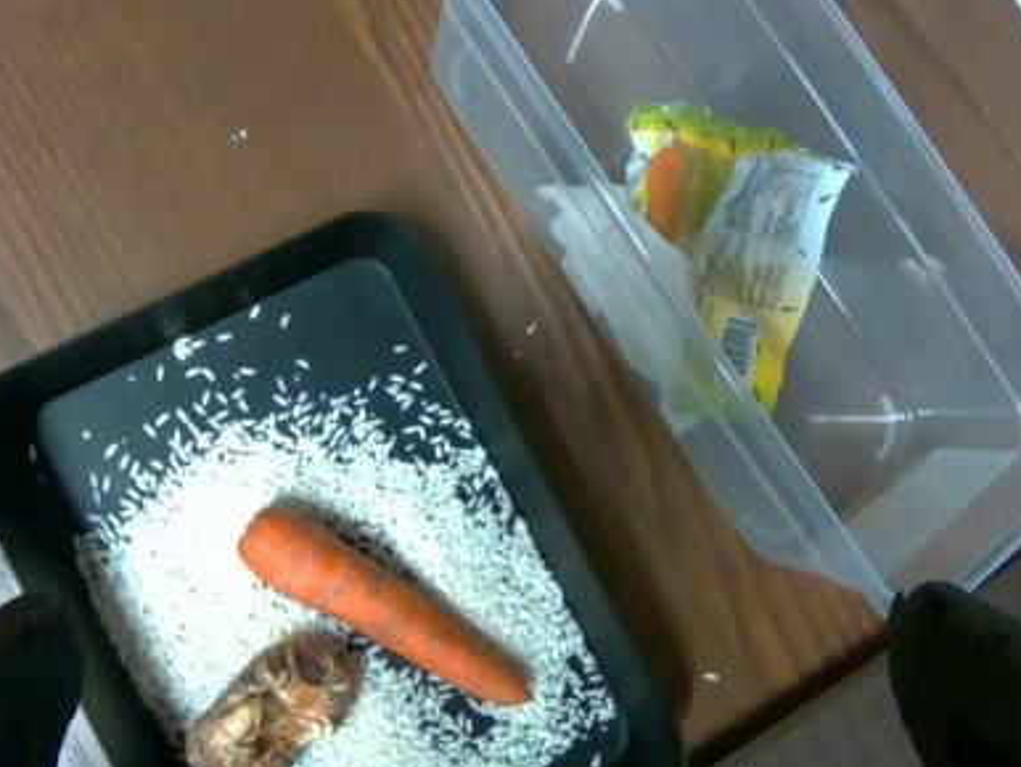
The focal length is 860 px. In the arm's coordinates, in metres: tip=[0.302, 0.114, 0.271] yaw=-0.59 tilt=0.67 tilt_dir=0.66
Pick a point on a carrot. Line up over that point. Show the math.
Carrot: at (297, 554)
Going straight down, the gripper lands at: (321, 517)
Gap right in the image ≈ -0.011 m
Gap up in the image ≈ -0.013 m
Image right, in the arm's axes = (cos(yaw), sin(yaw)) = (cos(-0.59), sin(-0.59)) = (0.831, -0.556)
Image up, in the arm's axes = (-sin(yaw), cos(yaw)) = (0.556, 0.831)
Move = gap right × image right + gap up × image up = -0.011 × (0.831, -0.556) + (-0.013) × (0.556, 0.831) = (-0.016, -0.005) m
Target = tip + move = (0.302, 0.114) + (-0.016, -0.005) = (0.286, 0.109) m
Distance to move = √((-0.016)² + (-0.005)²) = 0.017 m
Lined up before moving (within 0.02 m)? 0.017 < 0.02, so yes
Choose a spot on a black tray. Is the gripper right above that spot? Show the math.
Black tray: at (38, 501)
Going straight down, the gripper lands at: (321, 517)
Gap right in the image ≈ -0.111 m
Gap up in the image ≈ 0.006 m
Image right, in the arm's axes = (cos(yaw), sin(yaw)) = (cos(-0.59), sin(-0.59)) = (0.831, -0.556)
Image up, in the arm's axes = (-sin(yaw), cos(yaw)) = (0.556, 0.831)
Move = gap right × image right + gap up × image up = -0.111 × (0.831, -0.556) + 0.006 × (0.556, 0.831) = (-0.089, 0.067) m
Target = tip + move = (0.302, 0.114) + (-0.089, 0.067) = (0.213, 0.181) m
Distance to move = √((-0.089)² + 0.067²) = 0.111 m
Lined up (within 0.02 m)? 0.111 ≥ 0.02, so no
